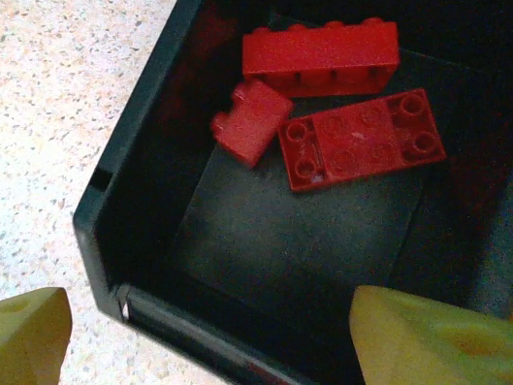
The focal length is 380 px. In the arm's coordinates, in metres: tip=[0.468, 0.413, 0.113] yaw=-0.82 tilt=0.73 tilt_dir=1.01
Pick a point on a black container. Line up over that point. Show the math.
Black container: pixel (134, 151)
Where the gripper would land: (251, 283)
Error right in the picture ≈ -0.028 m
Error up in the picture ≈ 0.046 m
Picture right, in the arm's axes = (cos(yaw), sin(yaw)) = (cos(-0.82), sin(-0.82)) = (0.682, -0.731)
Picture up, in the arm's axes = (-sin(yaw), cos(yaw)) = (0.731, 0.682)
Move = error right * picture right + error up * picture up = -0.028 * (0.682, -0.731) + 0.046 * (0.731, 0.682) = (0.015, 0.052) m
New position = tip + move = (0.468, 0.413) + (0.015, 0.052) = (0.483, 0.465) m
Distance to move = sqrt(0.015^2 + 0.052^2) = 0.054 m
Lined up already (within 0.02 m)? 0.054 >= 0.02, so no
